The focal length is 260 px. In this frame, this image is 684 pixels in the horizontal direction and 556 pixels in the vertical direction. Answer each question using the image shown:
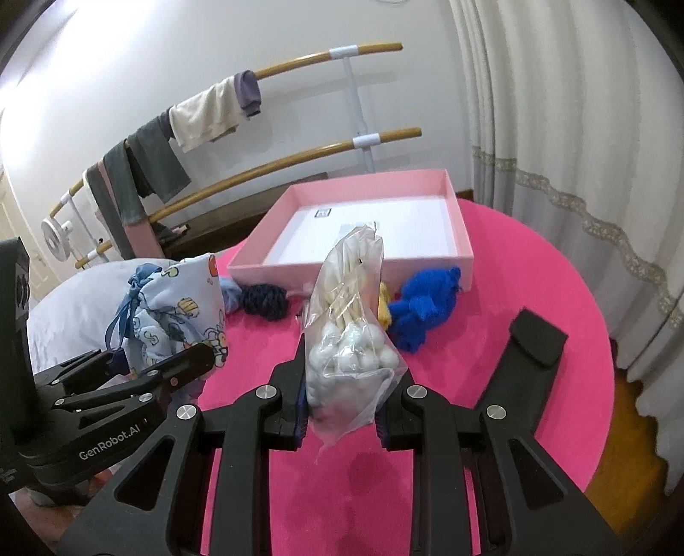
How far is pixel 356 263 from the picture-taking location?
0.312ft

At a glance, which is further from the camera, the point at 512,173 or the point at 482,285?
the point at 512,173

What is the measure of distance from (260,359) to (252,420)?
0.209 meters

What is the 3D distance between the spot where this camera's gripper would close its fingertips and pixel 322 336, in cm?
5.0

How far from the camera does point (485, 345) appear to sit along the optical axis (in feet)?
0.685

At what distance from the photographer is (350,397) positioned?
0.072 m

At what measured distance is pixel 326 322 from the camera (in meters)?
0.086

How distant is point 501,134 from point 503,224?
116.3 cm

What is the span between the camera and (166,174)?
1.085 metres

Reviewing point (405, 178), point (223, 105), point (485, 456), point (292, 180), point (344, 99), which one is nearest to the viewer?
point (485, 456)

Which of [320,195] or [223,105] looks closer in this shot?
[320,195]

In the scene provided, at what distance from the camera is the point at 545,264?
0.834 feet

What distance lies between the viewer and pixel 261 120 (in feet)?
4.300

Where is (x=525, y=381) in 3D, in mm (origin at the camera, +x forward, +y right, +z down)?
(147, 137, 77)

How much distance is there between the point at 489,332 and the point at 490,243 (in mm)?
144

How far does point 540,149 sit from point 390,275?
123.8 centimetres

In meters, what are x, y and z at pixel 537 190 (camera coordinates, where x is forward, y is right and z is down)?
(0.990, 0.985, -0.422)

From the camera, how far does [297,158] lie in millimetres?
1167

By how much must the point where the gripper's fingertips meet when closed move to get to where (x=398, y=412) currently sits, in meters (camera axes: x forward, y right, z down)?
(-0.059, 0.017, 0.004)

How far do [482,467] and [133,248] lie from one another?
1770mm

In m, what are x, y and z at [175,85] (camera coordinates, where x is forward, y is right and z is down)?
(1.009, -0.949, -1.107)

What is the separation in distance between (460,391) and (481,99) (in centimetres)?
152.9

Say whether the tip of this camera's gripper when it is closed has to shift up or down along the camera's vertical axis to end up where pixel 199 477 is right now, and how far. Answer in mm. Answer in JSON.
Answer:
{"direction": "down", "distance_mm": 17}

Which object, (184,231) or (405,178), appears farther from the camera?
(184,231)

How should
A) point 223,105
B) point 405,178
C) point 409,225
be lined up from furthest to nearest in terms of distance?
point 223,105 → point 405,178 → point 409,225

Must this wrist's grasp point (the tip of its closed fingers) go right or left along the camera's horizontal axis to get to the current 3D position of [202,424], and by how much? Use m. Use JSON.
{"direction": "left", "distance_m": 0.042}

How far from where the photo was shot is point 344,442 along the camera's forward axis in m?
0.178
